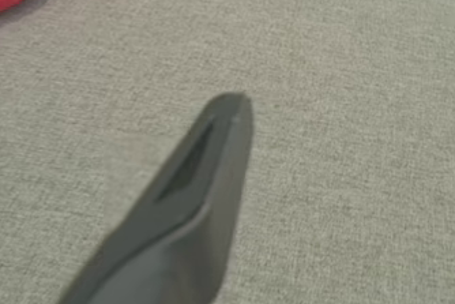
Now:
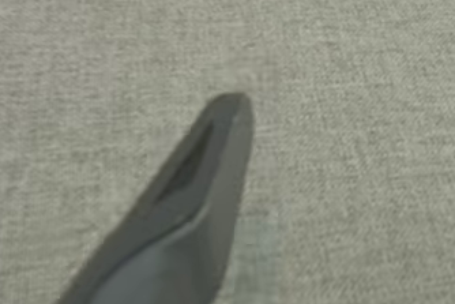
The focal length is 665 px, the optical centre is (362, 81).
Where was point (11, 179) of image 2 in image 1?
[414, 146]
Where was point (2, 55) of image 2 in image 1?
[404, 101]
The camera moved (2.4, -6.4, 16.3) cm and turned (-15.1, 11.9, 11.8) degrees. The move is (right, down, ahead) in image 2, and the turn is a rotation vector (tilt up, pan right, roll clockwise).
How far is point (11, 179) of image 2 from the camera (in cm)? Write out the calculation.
Same point in image 1: (414, 146)
Lens distortion: small
With the camera's turn undone = (414, 146) rotated by (15.1, -11.9, -11.8) degrees = (269, -28)
Disparity in x = 269 - 11 = 258 px
Pixels from centre = 269 - 362 = -93 px
Depth = (focal length · move right - pixels from centre · move ahead) / disparity = (665 · 2.4 - (-93) · 16.3) / 258 = (1596 - (-1515.9)) / 258 = 3111.9 / 258 = 12.1 cm
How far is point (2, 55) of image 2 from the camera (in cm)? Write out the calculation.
Same point in image 1: (404, 101)
Lens distortion: small
With the camera's turn undone = (404, 101) rotated by (15.1, -11.9, -11.8) degrees = (249, -72)
Disparity in x = 249 - 2 = 247 px
Pixels from centre = 249 - 362 = -113 px
Depth = (focal length · move right - pixels from centre · move ahead) / disparity = (665 · 2.4 - (-113) · 16.3) / 247 = (1596 - (-1841.9)) / 247 = 3437.9 / 247 = 13.9 cm
